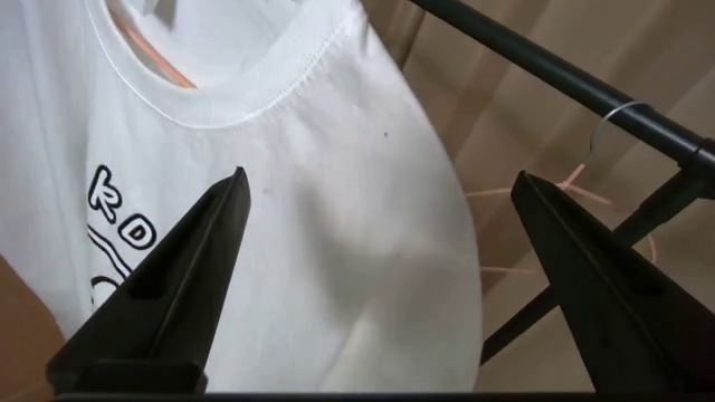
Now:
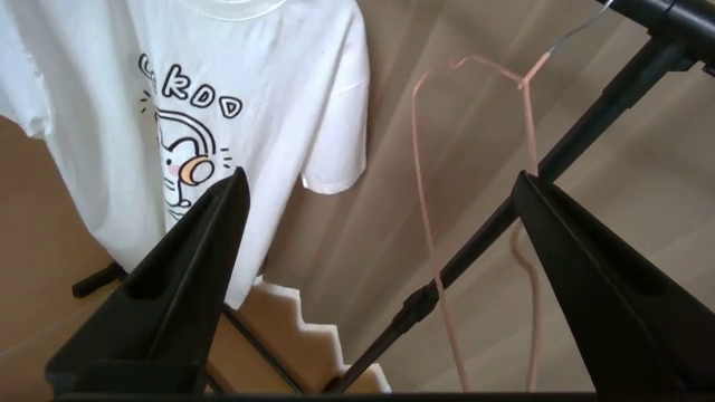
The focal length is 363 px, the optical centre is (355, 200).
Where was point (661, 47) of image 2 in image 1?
[692, 180]
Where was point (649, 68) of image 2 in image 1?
[681, 195]
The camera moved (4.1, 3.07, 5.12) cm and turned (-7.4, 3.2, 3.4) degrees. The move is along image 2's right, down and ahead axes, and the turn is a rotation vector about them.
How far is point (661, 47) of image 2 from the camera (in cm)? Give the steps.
Same point in image 1: (692, 180)
Lens distortion: small
With the camera's turn undone = (692, 180) rotated by (7.4, -3.2, -3.4) degrees = (659, 116)
Shift in y = 116 − 47 = 69 px
Pixels from centre = 116 − 200 = -84 px
Depth = (focal length × move down − pixels from centre × move ahead) / shift = (363 × 3.07 − (-84) × 5.12) / 69 = (1114.41 − (-430.08)) / 69 = 1544.49 / 69 = 22.4 cm
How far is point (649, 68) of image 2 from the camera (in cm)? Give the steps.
Same point in image 1: (681, 195)
Lens distortion: small
With the camera's turn undone = (681, 195) rotated by (7.4, -3.2, -3.4) degrees = (648, 131)
Shift in y = 131 − 68 = 63 px
Pixels from centre = 131 − 200 = -69 px
Depth = (focal length × move down − pixels from centre × move ahead) / shift = (363 × 3.07 − (-69) × 5.12) / 63 = (1114.41 − (-353.28)) / 63 = 1467.69 / 63 = 23.3 cm
